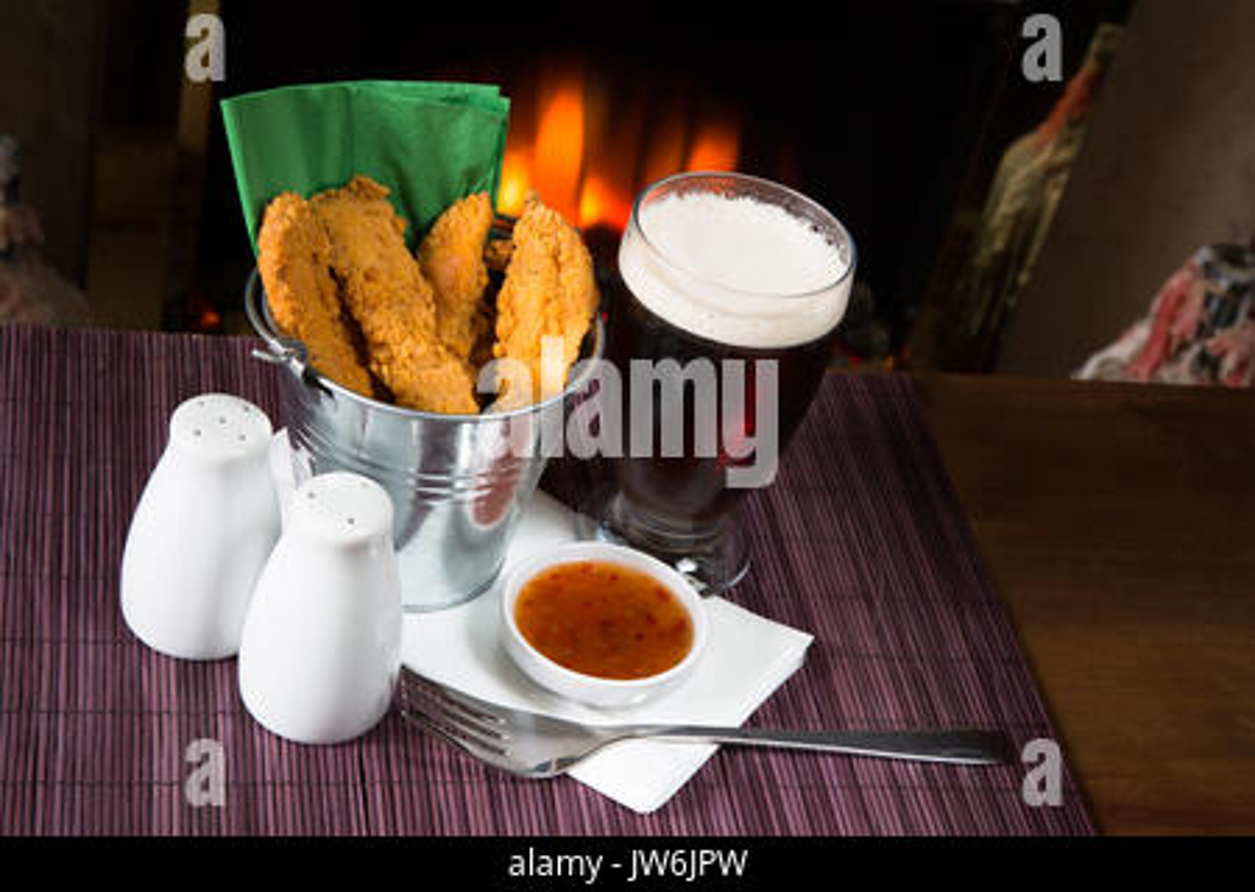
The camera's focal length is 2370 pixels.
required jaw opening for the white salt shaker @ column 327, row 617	5 centimetres
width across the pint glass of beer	7 centimetres
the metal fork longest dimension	19 centimetres
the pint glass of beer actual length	13 centimetres
